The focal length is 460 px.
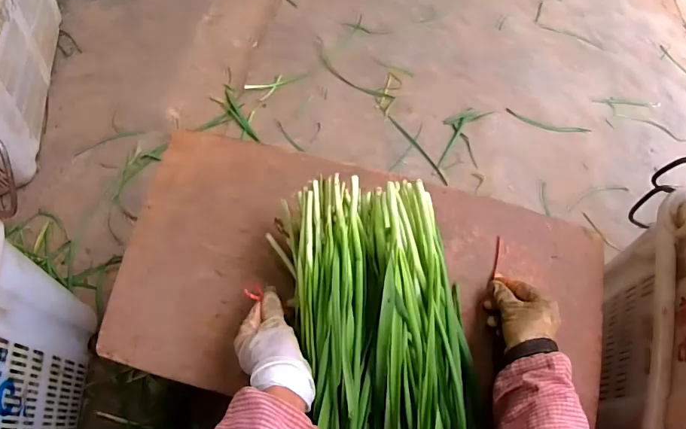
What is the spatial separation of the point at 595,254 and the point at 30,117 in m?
1.11

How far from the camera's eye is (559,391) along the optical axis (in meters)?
0.36

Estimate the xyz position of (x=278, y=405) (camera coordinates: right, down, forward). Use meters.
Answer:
(-0.051, 0.141, 0.322)

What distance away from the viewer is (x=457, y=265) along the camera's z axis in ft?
1.70

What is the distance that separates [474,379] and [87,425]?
65.0 cm

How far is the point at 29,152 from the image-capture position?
0.83m

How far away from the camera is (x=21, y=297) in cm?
46.9

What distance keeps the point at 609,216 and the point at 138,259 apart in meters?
0.94

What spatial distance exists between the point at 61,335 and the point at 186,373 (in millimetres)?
292

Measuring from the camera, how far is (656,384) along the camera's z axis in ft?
1.40

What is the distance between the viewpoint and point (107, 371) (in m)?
0.70

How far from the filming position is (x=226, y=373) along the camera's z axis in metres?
0.46

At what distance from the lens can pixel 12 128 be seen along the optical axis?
74.3 cm

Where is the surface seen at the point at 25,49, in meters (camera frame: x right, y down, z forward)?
(-0.716, -0.391, 0.808)

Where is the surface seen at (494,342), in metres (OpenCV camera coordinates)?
(0.169, 0.142, 0.483)

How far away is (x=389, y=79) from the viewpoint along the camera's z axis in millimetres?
1030
